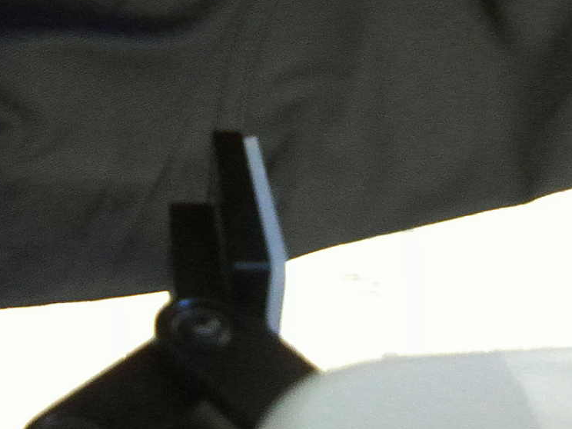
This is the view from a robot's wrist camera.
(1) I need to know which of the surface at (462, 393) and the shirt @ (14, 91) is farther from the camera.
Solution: My answer is the shirt @ (14, 91).
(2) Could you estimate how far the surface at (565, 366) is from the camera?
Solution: Roughly 8.2 cm from the viewpoint.
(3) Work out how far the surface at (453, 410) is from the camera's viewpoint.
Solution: 7.6 cm, roughly.
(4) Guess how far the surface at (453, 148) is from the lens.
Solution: The camera is 27.2 cm from the surface at (453, 148).
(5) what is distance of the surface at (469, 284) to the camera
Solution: About 30.1 cm.
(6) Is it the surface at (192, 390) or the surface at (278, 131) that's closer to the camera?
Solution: That's the surface at (192, 390).
